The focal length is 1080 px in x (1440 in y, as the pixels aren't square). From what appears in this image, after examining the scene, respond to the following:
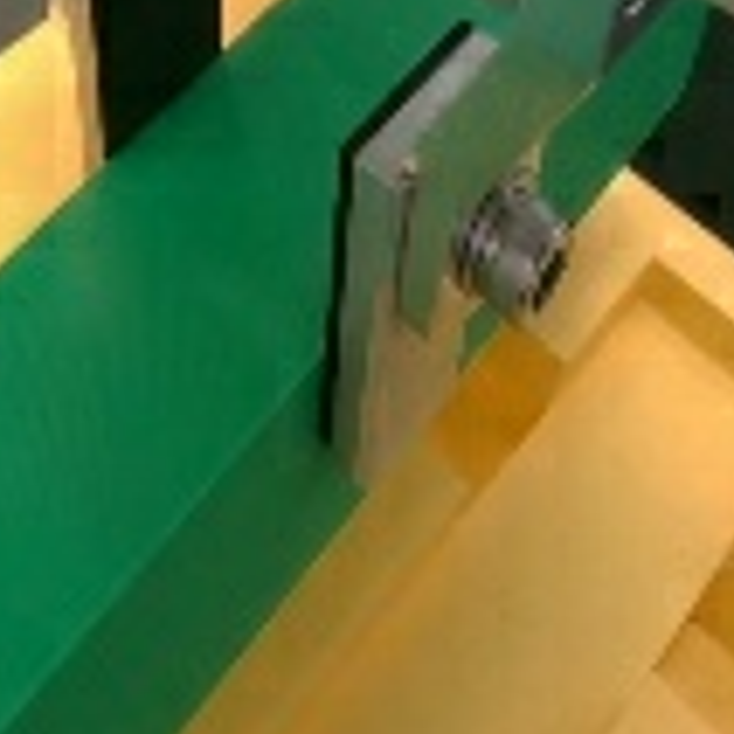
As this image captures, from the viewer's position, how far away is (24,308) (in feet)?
0.42

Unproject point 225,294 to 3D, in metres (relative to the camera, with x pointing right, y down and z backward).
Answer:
(-0.017, -0.007, -0.133)

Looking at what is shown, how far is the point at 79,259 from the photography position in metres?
0.13

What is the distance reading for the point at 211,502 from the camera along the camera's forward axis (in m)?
0.12

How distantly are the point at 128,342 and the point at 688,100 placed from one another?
0.720 feet

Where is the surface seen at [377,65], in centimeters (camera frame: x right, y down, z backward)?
(0.1, -3.1, -15.6)

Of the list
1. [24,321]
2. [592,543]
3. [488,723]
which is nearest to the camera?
[24,321]

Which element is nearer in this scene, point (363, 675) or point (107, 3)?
point (107, 3)

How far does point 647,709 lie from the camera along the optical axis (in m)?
0.19

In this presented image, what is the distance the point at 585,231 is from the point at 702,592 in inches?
2.51

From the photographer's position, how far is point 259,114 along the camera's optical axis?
0.15m

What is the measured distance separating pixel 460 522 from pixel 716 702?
0.06m

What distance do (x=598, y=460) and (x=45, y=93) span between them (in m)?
0.13

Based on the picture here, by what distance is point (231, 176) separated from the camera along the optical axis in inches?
5.60

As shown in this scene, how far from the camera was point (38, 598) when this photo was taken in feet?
0.36

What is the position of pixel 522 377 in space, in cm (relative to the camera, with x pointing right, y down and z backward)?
(3.1, 0.2, -23.2)

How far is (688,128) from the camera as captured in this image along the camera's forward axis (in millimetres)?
312

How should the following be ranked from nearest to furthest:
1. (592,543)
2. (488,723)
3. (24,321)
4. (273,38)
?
(24,321) → (273,38) → (488,723) → (592,543)

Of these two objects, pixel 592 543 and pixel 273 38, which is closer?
pixel 273 38

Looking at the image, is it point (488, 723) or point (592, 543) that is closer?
point (488, 723)

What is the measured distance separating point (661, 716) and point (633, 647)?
0.02m

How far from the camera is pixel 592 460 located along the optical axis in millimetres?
227
